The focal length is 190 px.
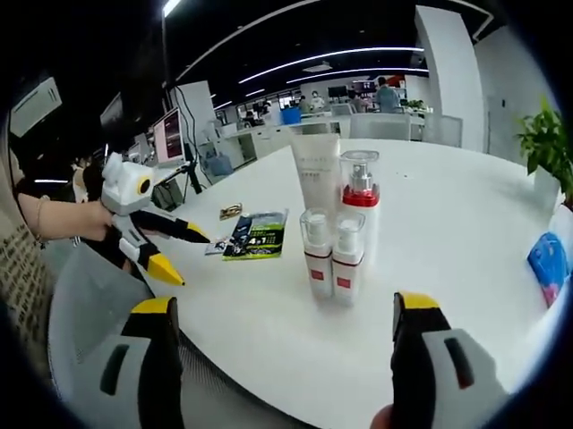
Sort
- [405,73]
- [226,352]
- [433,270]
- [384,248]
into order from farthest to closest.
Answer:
[405,73] → [384,248] → [433,270] → [226,352]

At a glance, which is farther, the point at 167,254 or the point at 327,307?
the point at 167,254

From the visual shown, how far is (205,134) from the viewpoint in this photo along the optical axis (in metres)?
3.556

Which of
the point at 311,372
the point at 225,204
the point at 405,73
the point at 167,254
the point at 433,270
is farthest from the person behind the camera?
the point at 405,73

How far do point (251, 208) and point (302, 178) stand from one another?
11.63 inches

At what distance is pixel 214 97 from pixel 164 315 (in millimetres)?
6080

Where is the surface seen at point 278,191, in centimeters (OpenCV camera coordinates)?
(-1.7, -6.4, 54.1)

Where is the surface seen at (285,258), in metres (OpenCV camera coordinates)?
(0.000, 0.074, 0.306)

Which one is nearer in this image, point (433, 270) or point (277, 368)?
point (277, 368)

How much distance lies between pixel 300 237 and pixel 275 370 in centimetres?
23.4

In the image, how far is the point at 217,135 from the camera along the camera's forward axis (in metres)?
3.474

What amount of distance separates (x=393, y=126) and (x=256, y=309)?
1.217m

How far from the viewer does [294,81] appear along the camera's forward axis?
4559 millimetres

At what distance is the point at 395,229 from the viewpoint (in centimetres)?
30.0

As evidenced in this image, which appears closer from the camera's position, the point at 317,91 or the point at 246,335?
the point at 246,335

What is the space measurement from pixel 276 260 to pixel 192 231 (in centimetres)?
14.2

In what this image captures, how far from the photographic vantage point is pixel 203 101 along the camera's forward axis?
358.2cm

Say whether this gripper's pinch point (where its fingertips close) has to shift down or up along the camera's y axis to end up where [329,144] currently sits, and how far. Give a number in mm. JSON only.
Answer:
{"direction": "up", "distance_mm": 126}

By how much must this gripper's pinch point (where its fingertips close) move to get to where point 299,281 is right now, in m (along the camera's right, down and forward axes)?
(0.010, 0.041, 0.131)

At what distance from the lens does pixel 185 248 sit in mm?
389

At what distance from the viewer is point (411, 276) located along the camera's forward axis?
209mm

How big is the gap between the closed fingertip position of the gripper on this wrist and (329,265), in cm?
6.7

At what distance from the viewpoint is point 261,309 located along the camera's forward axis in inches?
8.93

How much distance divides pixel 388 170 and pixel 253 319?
0.557 m

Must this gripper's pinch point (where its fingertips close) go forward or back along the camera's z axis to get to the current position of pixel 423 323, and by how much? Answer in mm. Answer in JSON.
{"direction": "back", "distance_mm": 72}

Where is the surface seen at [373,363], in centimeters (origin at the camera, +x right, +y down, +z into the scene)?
(9.1, 15.4, 13.2)

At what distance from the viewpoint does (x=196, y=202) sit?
24.81 inches
